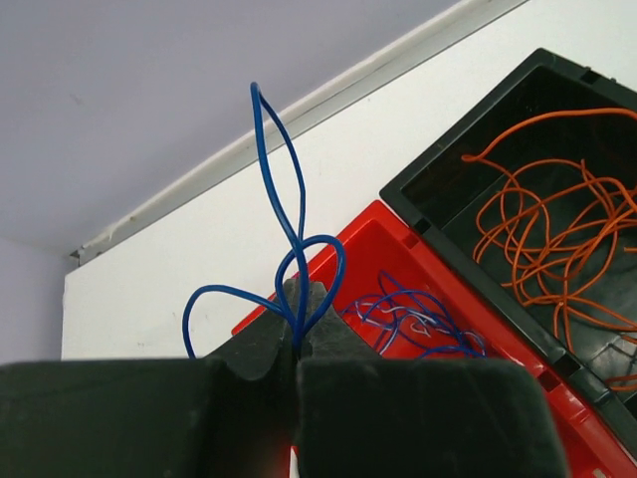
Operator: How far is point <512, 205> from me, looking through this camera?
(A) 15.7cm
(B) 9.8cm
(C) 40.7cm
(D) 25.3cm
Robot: D
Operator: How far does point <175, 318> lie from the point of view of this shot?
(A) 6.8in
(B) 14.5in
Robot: B
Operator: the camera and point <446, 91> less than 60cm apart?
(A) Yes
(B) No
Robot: A
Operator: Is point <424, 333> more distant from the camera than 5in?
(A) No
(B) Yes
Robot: B
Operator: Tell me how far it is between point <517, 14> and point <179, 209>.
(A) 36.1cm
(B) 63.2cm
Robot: A
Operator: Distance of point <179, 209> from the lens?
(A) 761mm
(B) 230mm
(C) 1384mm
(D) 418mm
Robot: D
